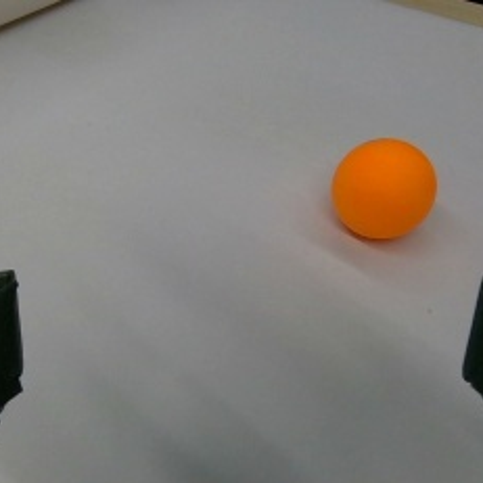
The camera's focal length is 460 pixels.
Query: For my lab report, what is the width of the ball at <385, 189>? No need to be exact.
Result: I'd say 4 cm.
